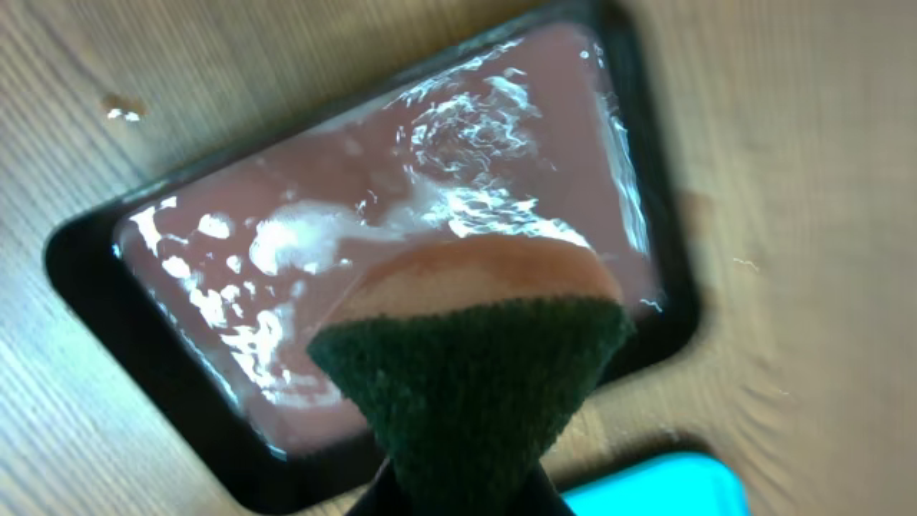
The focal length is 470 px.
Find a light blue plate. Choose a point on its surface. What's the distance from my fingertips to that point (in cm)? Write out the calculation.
Where the fingertips would meet: at (454, 424), depth ≈ 9.5 cm
Light blue plate: at (682, 485), depth ≈ 32.8 cm
Forward = object depth - fingertip depth = 32.8 - 9.5 = 23.3 cm
Right of the fingertips ≈ 16.0 cm
Down from the fingertips ≈ 12.7 cm
Total distance = √(forward² + right² + down²) = √(23.3² + 16.0² + 12.7²) = 31.0 cm
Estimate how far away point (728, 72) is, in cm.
23.1
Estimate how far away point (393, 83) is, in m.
0.213
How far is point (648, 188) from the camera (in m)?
0.238
